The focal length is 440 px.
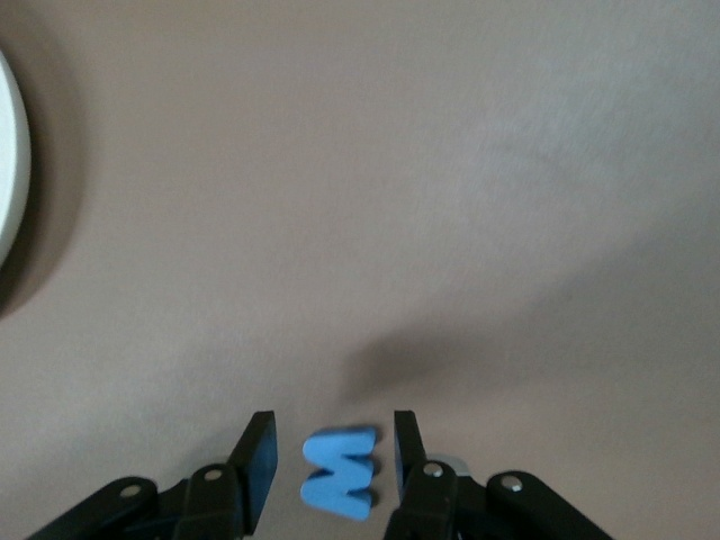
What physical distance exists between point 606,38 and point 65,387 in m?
0.30

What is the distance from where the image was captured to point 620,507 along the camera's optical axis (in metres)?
0.18

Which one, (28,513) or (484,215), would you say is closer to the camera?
(484,215)

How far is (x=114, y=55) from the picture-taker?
21.1 centimetres

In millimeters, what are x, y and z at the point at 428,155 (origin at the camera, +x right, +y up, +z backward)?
(29, 52, -194)

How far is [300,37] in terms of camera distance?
201 mm

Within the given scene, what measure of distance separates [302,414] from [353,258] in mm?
76

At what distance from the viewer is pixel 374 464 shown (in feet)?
0.65

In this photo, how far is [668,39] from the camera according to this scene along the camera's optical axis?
0.601 feet

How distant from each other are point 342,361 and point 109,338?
0.12m

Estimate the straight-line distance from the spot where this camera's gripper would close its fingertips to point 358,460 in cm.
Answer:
3.9

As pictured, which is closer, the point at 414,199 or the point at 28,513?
the point at 414,199

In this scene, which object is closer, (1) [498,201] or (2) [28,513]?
(1) [498,201]

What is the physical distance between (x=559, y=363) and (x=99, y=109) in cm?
24.7

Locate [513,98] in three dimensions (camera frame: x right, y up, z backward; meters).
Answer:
(0.066, 0.076, -0.190)

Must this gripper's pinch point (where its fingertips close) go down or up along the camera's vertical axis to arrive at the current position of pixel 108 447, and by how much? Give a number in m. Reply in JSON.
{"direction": "down", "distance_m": 0.027}

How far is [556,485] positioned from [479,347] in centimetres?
6.8

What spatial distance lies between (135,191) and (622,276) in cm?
22.6

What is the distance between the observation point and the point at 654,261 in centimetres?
18.4

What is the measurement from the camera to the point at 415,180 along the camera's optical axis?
7.66 inches

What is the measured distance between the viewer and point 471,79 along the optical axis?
192 mm

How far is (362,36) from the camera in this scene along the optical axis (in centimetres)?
19.8

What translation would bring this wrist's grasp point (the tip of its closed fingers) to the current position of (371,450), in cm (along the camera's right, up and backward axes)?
(1.5, -2.2, -3.4)

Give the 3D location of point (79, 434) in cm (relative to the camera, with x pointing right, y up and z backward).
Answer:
(-14.0, -8.1, -21.4)

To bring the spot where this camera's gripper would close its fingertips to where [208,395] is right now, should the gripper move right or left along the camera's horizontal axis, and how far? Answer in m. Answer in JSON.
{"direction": "left", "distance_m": 0.062}
